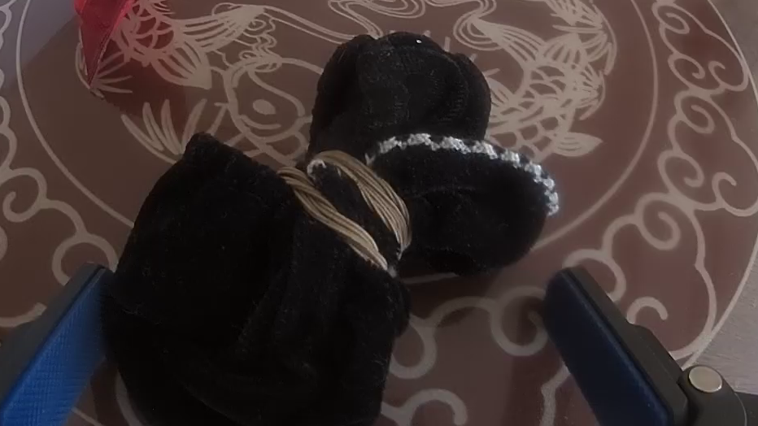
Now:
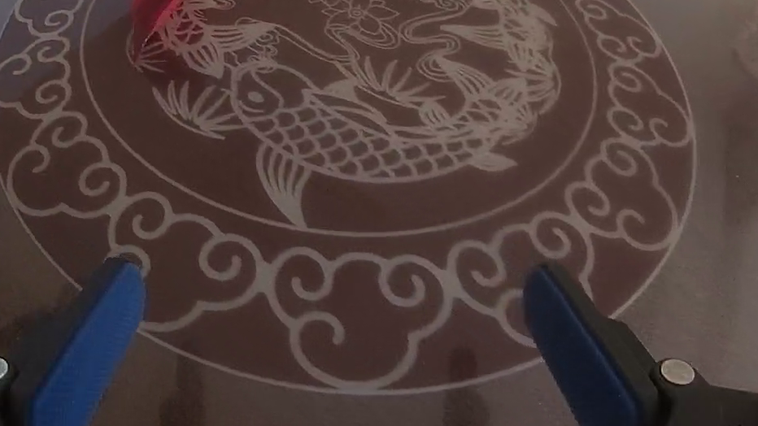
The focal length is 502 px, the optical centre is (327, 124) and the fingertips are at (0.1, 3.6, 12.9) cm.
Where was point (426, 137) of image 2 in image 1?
[494, 126]
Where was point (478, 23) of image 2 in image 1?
out of view
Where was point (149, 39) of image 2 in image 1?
[104, 51]
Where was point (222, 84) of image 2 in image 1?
[214, 97]
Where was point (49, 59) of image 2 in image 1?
out of view
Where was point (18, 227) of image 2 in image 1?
out of view
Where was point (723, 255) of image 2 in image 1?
out of view
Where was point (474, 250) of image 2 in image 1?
[587, 261]
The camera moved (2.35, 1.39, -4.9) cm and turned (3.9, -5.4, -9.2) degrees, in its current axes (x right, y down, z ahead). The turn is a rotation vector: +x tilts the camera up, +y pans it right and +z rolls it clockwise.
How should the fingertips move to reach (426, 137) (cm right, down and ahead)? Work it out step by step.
Same point in image 1: (494, 126)
Lens distortion: small
Without the rotation = (494, 126) rotated by (-3.9, 5.4, 9.2) degrees = (544, 193)
Disparity in x = 544 − 426 = 118 px
Pixels from centre = 544 − 327 = 217 px
Depth = (focal length × move right − pixels from centre × move ahead) / disparity = (502 × 2.35 − 217 × (-4.9)) / 118 = (1179.7 − (-1063.3)) / 118 = 2243 / 118 = 19.0 cm
Right of the camera = (x − centre x) × depth / focal length = (426 − 327) × 19.0 / 502 = 3.7 cm
Down from the camera = (y − centre y) × depth / focal length = (137 − 124) × 19.0 / 502 = 0.5 cm
Offset = (right, down, depth) − fingertips = (3.7, 0.5, 19.0) − (0.1, 3.6, 12.9) = (3.6, -3.1, 6.1) cm
Between the fingers? no
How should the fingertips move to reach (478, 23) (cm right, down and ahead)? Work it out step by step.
Same point in image 1: out of view, so can't triangulate
Estimated depth ≈ 23.0 cm
Right of the camera ≈ 7.3 cm
Down from the camera ≈ -4.9 cm
Offset = (right, down, depth) − fingertips = (7.3, -4.9, 23.0) − (0.1, 3.6, 12.9) = (7.2, -8.5, 10.1) cm
Between the fingers? no
